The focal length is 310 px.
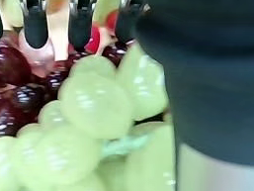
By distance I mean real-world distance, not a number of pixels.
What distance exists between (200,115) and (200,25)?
16 millimetres

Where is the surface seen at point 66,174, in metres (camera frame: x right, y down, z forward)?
(-0.021, 0.028, 0.104)

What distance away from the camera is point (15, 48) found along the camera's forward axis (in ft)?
0.571

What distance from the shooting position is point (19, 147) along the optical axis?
0.382ft

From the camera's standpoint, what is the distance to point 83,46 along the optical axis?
17.5 centimetres

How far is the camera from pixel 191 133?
64mm

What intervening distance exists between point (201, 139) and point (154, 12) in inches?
1.00

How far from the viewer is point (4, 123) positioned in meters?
0.165

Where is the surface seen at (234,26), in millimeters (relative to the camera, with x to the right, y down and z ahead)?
(16, -10, 53)

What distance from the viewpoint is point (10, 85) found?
177 millimetres

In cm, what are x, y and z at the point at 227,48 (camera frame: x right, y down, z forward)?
(1.5, -0.7, 5.4)

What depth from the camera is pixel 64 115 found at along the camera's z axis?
109 mm

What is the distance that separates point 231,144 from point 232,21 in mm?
22

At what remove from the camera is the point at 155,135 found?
0.334 feet

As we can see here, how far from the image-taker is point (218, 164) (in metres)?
0.064

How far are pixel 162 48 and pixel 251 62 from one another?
0.014 meters
